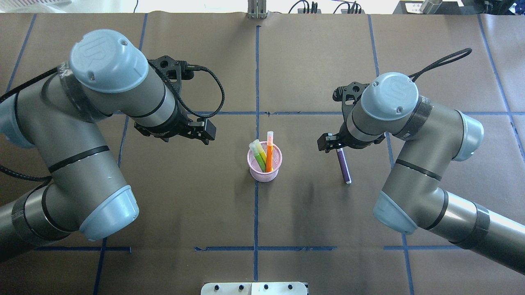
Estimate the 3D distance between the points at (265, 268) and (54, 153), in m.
0.559
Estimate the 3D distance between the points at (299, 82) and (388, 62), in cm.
31.9
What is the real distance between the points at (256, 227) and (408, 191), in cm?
42.9
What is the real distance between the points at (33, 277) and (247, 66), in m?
0.833
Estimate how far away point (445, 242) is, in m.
0.765
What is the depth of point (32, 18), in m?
1.023
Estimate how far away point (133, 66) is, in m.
0.345
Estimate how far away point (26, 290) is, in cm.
71.1
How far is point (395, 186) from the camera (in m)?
0.475
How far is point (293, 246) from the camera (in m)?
0.760
